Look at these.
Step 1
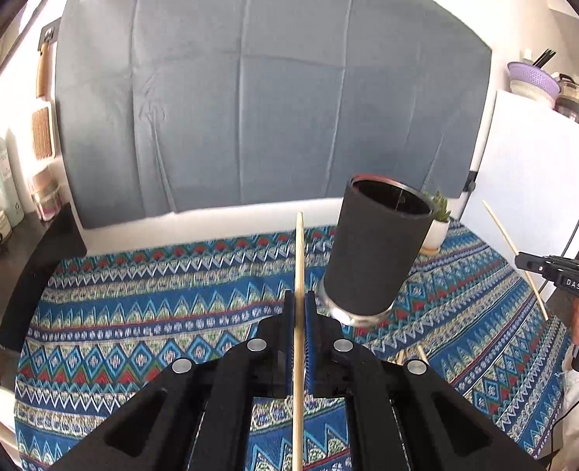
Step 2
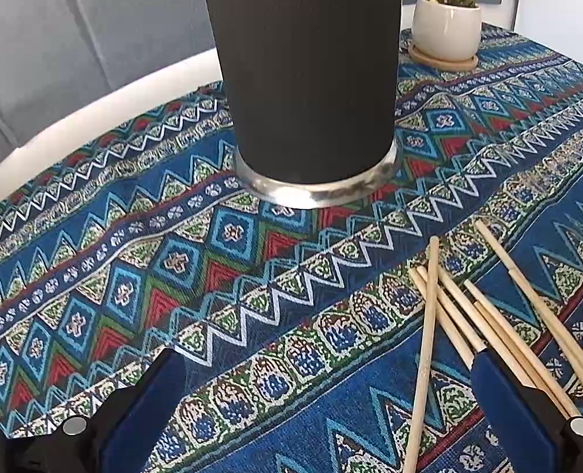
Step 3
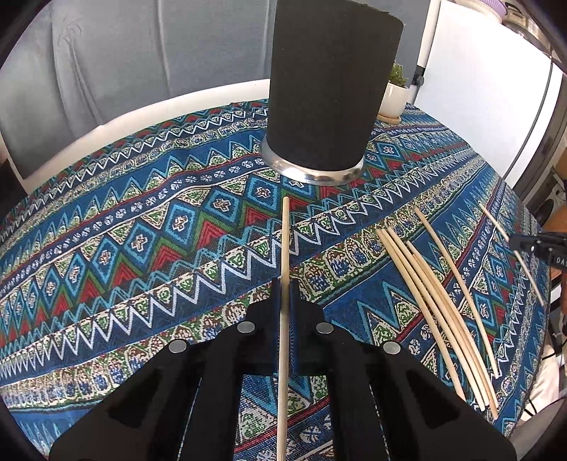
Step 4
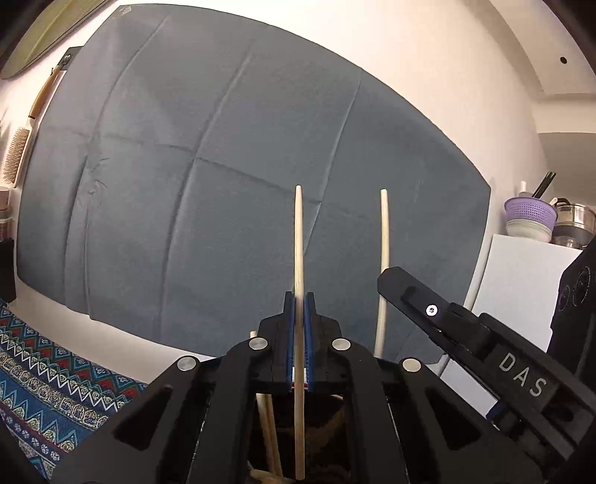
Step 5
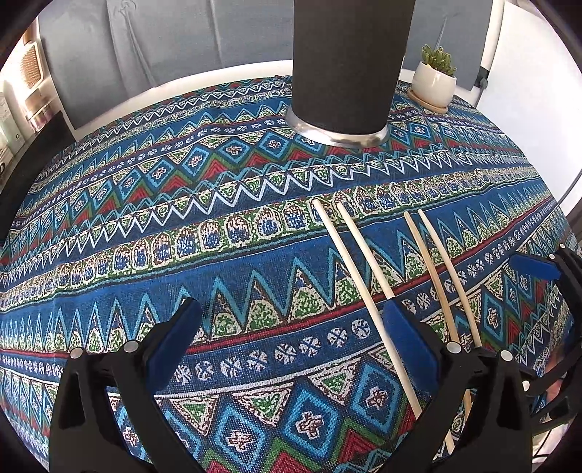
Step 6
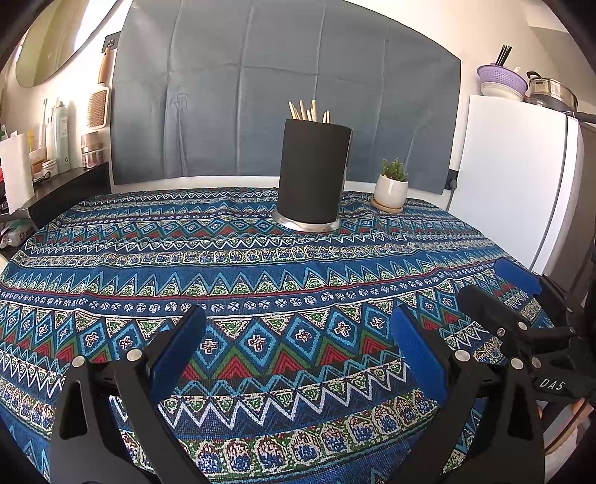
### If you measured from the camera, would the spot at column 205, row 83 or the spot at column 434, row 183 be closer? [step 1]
The spot at column 205, row 83 is closest.

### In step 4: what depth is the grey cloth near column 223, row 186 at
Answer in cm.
The grey cloth near column 223, row 186 sits about 31.2 centimetres away.

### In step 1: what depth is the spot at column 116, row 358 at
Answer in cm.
Estimated at 20.1 centimetres.

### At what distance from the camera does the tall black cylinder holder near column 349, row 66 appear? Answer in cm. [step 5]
The tall black cylinder holder near column 349, row 66 sits about 13.4 centimetres away.

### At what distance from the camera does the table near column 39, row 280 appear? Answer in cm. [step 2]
I'd say 20.2 centimetres.

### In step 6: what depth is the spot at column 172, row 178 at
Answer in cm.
55.4 centimetres or so.

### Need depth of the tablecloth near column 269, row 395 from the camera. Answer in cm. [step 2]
Close to 14.1 centimetres.

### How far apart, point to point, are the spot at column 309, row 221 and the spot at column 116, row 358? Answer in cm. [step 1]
The distance is about 49.3 centimetres.

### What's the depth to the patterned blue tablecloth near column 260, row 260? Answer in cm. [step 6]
It's about 26.3 centimetres away.

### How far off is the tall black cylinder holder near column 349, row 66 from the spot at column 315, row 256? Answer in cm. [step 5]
About 14.9 centimetres.

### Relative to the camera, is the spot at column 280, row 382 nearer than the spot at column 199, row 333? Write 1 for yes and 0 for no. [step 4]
1

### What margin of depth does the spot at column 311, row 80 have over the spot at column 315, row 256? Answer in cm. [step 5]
2.6 centimetres farther.

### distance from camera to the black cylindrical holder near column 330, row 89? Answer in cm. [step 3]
Maybe 13.2 centimetres.

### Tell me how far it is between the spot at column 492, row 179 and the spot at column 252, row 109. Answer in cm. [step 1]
About 85.8 centimetres, straight-line.

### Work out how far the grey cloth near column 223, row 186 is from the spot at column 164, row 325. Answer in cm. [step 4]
Roughly 24.2 centimetres in a straight line.

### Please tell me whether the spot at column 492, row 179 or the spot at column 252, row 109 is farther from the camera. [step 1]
The farther one is the spot at column 492, row 179.

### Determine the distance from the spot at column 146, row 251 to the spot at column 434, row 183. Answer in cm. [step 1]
They're about 78.9 centimetres apart.

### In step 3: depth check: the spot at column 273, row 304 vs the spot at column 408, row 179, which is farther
The spot at column 408, row 179 is more distant.

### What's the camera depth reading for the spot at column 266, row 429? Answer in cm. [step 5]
I'd say 8.1 centimetres.

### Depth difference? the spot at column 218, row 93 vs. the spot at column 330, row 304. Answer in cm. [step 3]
That's about 22.9 centimetres.

